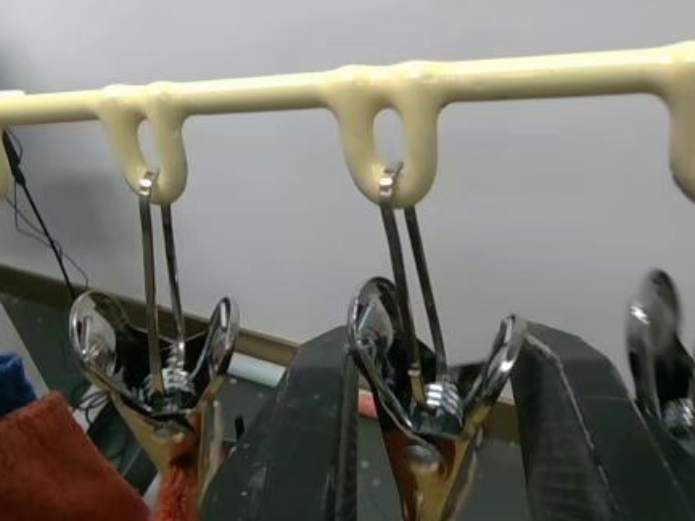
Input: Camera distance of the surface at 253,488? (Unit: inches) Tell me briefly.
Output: Depth: 2.6 in.
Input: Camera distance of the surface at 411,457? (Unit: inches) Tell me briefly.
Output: Depth: 4.6 in.
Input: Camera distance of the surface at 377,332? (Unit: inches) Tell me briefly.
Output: Depth: 4.3 in.
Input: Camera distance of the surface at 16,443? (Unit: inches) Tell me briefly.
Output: Depth: 7.9 in.
